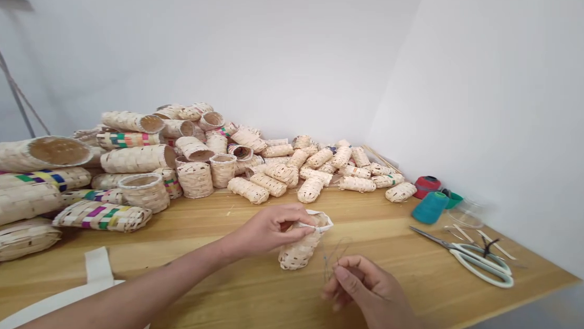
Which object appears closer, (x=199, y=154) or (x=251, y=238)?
(x=251, y=238)

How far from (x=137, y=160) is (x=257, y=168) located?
27.4 centimetres

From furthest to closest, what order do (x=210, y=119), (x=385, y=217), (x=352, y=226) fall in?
(x=210, y=119) → (x=385, y=217) → (x=352, y=226)

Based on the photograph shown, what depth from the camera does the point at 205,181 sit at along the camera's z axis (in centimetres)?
43.7

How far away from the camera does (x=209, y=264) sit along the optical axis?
21.1 cm

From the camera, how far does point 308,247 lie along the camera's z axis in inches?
10.27

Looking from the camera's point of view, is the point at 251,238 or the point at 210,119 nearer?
the point at 251,238

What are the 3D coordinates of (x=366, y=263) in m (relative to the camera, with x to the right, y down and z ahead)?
(0.097, 0.169, 0.218)

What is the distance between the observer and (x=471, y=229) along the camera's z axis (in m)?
0.402

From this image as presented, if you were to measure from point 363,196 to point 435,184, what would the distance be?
0.771 ft

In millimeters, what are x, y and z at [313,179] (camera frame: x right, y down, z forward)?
(67, 59, 503)

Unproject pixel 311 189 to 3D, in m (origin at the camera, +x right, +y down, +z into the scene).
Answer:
(0.054, 0.089, 0.451)

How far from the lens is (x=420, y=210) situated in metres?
0.408

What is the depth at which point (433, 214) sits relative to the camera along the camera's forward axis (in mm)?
388

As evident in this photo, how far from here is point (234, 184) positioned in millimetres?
459

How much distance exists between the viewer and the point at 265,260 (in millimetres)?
288

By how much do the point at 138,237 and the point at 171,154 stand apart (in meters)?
0.261

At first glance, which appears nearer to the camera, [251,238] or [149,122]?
[251,238]

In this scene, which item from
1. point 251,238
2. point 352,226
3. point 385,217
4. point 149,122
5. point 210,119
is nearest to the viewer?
point 251,238

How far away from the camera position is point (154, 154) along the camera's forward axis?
0.414 meters

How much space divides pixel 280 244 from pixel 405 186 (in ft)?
1.533

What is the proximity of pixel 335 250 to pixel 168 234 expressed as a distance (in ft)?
1.023

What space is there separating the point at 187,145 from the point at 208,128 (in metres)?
0.169
